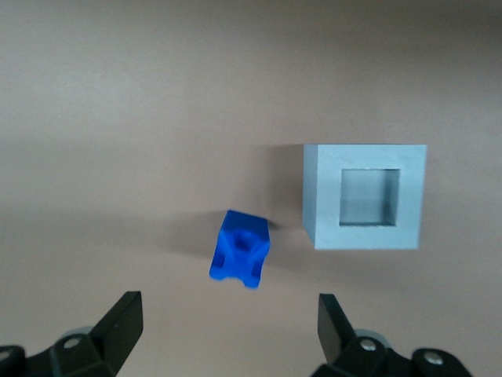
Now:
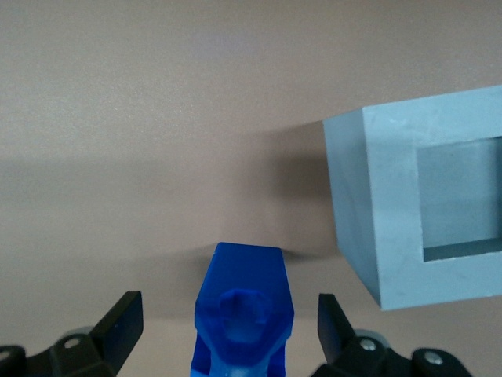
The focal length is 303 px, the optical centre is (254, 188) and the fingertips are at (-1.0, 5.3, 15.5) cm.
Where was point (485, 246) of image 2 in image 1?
[373, 224]
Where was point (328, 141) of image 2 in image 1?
[304, 157]
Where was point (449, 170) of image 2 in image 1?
[358, 183]
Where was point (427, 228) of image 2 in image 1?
[344, 211]
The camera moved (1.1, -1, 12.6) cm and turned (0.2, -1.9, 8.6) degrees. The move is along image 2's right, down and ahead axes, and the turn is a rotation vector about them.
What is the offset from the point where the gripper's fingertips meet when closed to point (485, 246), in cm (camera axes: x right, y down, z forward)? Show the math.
Same point in image 1: (373, 224)
Lens distortion: small
With the camera's turn undone = (373, 224) rotated by (-0.2, 1.9, -8.6) degrees = (389, 206)
Parallax in x = 389 - 485 = -96 px
Pixels from centre = 389 - 254 = 135 px
Depth = (focal length * move right - pixels from centre * move ahead) / parallax = (303 * 1.1 - 135 * 12.6) / (-96) = (333.3 - 1701) / (-96) = -1367.7 / (-96) = 14.2 cm
Right of the camera ≈ 11.0 cm
Down from the camera ≈ 2.7 cm
From the fingertips = (right, down, depth) - fingertips = (11.0, 2.7, 14.2) - (-1.0, 5.3, 15.5) = (12.0, -2.6, -1.3) cm
Between the fingers? no
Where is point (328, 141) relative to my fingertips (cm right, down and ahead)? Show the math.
Same point in image 1: (304, 157)
Lens distortion: small
With the camera's turn undone = (304, 157) rotated by (-0.2, 1.9, -8.6) degrees = (309, 150)
Parallax in x = 309 - 328 = -19 px
Pixels from centre = 309 - 254 = 55 px
Depth = (focal length * move right - pixels from centre * move ahead) / parallax = (303 * 1.1 - 55 * 12.6) / (-19) = (333.3 - 693) / (-19) = -359.7 / (-19) = 18.9 cm
Right of the camera = (x - centre x) * depth / focal length = (328 - 254) * 18.9 / 303 = 4.6 cm
Down from the camera = (y - centre y) * depth / focal length = (141 - 188) * 18.9 / 303 = -2.9 cm
From the fingertips = (right, down, depth) - fingertips = (4.6, -2.9, 18.9) - (-1.0, 5.3, 15.5) = (5.6, -8.2, 3.4) cm
Between the fingers? no
